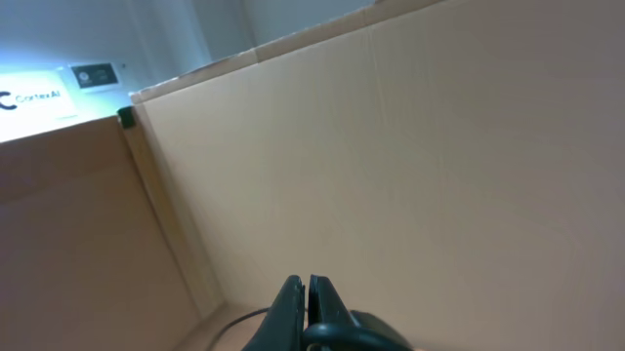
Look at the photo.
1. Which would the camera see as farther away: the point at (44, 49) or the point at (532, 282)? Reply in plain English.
Probably the point at (44, 49).
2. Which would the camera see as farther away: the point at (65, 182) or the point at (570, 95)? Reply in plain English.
Probably the point at (65, 182).
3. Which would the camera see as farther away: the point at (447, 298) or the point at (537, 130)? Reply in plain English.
Probably the point at (447, 298).
